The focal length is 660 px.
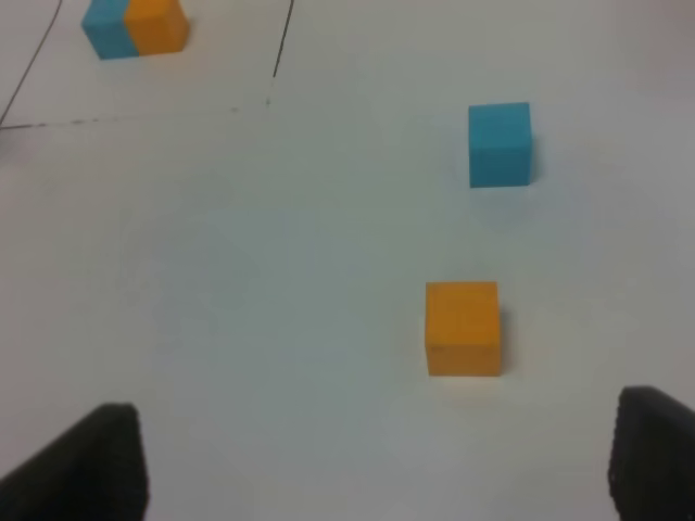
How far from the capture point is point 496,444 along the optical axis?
1.149ft

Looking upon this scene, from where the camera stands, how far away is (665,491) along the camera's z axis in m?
0.102

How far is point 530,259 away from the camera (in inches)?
16.52

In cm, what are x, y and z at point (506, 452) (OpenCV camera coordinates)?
(8.2, 9.9, 34.7)

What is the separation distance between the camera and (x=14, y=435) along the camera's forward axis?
0.385 metres

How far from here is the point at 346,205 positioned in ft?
1.526

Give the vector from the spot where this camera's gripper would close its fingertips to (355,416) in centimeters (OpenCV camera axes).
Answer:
(0.1, 5.6, 24.8)

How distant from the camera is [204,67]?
22.92 inches

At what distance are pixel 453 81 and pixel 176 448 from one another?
346 millimetres

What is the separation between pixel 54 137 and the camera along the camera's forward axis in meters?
0.546

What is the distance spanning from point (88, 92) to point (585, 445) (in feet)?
1.586

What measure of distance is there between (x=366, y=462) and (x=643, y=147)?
11.53 inches

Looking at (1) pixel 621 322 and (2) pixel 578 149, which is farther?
(2) pixel 578 149

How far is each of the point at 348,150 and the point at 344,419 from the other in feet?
0.709

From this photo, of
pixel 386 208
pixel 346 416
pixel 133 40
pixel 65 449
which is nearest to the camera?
pixel 65 449

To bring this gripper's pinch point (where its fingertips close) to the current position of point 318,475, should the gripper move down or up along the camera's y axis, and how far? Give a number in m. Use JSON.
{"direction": "down", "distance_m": 0.083}

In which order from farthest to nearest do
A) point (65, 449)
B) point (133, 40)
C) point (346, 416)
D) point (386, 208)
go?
1. point (133, 40)
2. point (386, 208)
3. point (346, 416)
4. point (65, 449)

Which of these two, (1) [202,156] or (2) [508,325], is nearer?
(2) [508,325]

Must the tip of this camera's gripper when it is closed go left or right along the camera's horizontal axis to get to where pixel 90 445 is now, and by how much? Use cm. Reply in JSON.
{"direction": "left", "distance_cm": 4.1}

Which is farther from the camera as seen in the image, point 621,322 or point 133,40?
point 133,40

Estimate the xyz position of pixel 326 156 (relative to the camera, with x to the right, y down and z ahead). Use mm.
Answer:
(-18, -79, 497)

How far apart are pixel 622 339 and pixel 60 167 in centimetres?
42.5

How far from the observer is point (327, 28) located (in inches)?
23.50

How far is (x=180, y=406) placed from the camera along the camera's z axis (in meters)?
0.384

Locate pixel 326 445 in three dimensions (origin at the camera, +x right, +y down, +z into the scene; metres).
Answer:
(-0.013, 0.100, 0.360)

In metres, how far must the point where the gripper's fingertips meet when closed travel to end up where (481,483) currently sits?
0.243

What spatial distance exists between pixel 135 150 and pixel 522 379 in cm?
34.4
